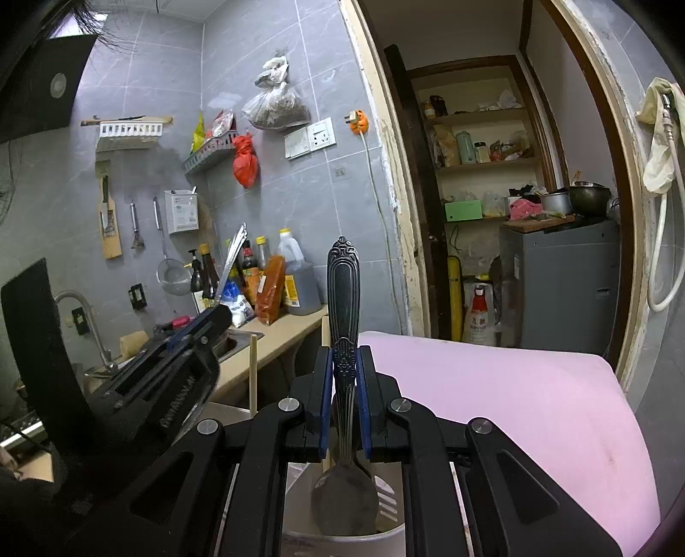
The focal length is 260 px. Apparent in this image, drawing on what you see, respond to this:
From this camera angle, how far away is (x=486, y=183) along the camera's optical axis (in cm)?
156.7

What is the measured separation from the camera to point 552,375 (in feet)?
0.841

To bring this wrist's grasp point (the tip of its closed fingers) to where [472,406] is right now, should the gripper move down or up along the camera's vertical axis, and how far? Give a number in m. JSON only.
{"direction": "down", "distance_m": 0.109}

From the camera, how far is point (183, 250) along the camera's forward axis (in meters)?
0.867

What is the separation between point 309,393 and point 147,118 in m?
1.016

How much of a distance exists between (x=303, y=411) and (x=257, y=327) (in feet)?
2.228

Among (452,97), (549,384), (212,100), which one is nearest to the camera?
(549,384)

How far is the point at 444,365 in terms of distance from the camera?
360 millimetres

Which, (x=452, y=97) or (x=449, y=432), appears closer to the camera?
(x=449, y=432)

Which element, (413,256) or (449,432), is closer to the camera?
(449,432)

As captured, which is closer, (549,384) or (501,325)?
(549,384)

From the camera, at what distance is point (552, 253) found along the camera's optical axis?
0.729 meters

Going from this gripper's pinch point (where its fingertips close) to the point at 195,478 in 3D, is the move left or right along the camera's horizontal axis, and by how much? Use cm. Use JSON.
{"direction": "left", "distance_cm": 3.7}

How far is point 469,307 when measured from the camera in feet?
5.176

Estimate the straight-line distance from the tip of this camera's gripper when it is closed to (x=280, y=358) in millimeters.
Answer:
661

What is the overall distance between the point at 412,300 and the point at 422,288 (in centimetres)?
4.2

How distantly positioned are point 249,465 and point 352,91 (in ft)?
2.603

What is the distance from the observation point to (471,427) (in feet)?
0.213

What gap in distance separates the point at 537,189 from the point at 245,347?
1.898 meters

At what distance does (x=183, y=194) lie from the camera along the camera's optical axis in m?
0.795

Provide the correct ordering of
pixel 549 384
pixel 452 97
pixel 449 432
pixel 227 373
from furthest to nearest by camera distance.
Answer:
pixel 452 97
pixel 227 373
pixel 549 384
pixel 449 432

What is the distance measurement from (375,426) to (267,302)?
68.9 cm

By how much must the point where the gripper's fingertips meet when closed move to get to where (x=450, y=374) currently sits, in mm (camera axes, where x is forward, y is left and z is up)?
(208, -156, -89)

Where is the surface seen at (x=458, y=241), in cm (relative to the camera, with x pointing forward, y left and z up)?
(173.8, -84.8, 31.8)

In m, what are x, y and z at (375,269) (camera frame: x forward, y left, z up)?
(0.716, -0.096, 0.046)

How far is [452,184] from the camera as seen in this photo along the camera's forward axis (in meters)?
1.695

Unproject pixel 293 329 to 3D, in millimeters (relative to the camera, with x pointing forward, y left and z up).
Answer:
(659, 118, -111)
